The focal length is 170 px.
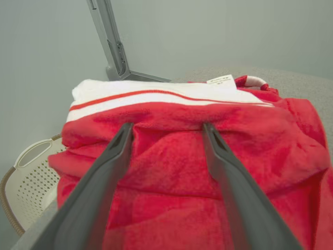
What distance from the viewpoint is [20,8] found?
0.357 metres

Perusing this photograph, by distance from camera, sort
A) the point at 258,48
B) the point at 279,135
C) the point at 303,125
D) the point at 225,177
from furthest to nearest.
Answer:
1. the point at 258,48
2. the point at 303,125
3. the point at 279,135
4. the point at 225,177

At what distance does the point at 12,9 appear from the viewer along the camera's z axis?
0.347m

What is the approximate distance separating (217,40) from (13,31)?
22.94 inches

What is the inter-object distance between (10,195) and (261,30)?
33.48 inches

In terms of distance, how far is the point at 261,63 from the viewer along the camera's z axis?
1.853 feet

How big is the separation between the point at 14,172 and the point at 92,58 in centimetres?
41.4

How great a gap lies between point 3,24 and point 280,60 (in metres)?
0.754

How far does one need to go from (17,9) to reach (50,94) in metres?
0.219

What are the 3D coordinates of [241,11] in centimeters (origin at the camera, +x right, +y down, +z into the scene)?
(22.6, -34.1, 49.3)

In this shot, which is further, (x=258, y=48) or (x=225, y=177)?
(x=258, y=48)

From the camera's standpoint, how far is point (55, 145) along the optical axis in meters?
0.530

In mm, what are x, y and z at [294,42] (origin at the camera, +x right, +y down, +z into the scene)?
(378, -242, 482)

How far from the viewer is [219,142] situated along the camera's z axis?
88mm

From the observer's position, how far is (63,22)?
1.476 ft

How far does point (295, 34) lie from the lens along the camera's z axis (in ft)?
1.534

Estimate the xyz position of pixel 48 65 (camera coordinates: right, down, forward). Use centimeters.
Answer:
(-33.1, -16.7, 45.1)

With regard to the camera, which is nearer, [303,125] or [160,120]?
[160,120]

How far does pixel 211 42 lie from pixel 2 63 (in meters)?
0.606

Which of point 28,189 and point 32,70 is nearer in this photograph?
point 32,70

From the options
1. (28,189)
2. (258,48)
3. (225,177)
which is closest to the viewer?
(225,177)

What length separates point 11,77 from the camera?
0.391 m

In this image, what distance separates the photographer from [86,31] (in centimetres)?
51.1
